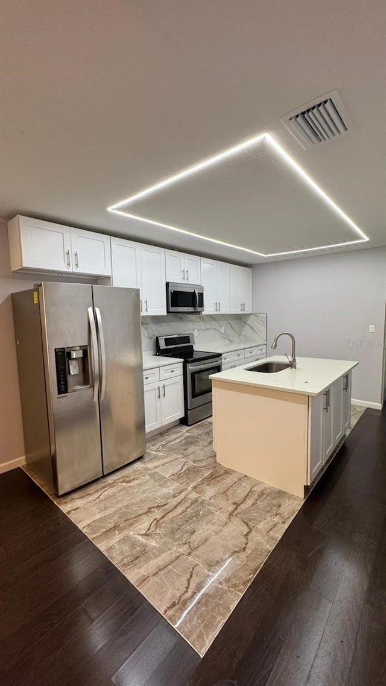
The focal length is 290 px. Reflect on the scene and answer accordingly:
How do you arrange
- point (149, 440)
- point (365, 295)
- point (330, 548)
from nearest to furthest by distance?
point (330, 548) < point (149, 440) < point (365, 295)

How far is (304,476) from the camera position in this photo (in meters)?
2.29

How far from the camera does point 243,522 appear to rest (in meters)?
2.04

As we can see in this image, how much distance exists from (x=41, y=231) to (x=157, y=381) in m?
1.89

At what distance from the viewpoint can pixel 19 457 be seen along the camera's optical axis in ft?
9.58

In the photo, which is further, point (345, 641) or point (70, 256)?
point (70, 256)

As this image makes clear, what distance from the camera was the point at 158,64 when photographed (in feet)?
3.64

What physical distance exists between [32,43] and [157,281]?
2.64 m

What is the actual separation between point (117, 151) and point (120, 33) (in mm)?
704

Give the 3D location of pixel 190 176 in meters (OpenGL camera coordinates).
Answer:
(-0.01, 1.14, -1.99)

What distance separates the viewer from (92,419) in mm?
2531

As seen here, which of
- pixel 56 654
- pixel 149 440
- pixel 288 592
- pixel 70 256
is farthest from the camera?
pixel 149 440

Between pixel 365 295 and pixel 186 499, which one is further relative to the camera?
pixel 365 295

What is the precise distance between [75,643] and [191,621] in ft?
1.76

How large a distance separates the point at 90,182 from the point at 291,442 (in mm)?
2452

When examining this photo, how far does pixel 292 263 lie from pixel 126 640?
5.02m

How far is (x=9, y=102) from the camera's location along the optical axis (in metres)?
1.26

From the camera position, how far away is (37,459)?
8.75ft

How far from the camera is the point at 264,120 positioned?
56.3 inches

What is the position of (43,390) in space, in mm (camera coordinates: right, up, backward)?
(-1231, -390, -2395)

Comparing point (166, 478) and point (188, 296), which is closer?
point (166, 478)

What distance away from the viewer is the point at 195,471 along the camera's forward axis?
2.72m

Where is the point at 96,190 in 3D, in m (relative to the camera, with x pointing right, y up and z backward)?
(-0.71, 1.13, -2.14)
